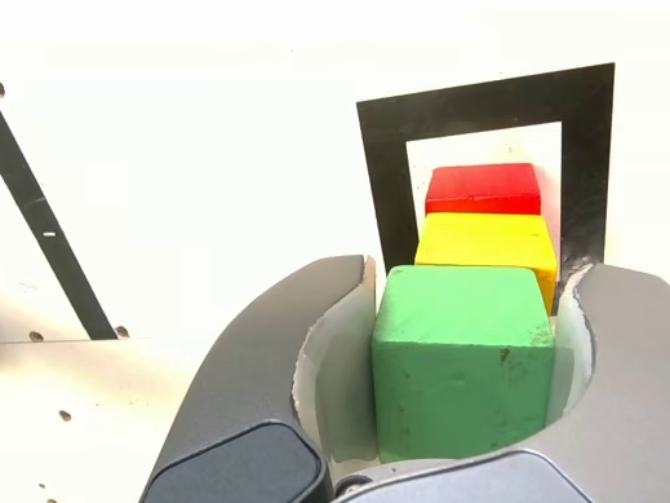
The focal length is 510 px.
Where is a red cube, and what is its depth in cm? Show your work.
Position in the image: (484, 190)
Endpoints: (427, 189), (540, 189)
Size in the image = 540 − 427 = 113 px
Actual size ≈ 4.1 cm
Distance = focal length × actual size / size in the image = 510 × 4.1 / 113 = 18.5 cm
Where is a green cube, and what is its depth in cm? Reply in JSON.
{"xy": [462, 366], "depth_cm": 10.7}
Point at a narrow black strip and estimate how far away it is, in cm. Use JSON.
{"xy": [27, 203], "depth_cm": 26.2}
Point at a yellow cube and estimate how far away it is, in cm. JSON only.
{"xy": [487, 241], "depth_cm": 15.8}
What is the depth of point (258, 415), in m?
0.075
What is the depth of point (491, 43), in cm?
18.5
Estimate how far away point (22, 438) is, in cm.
37.5
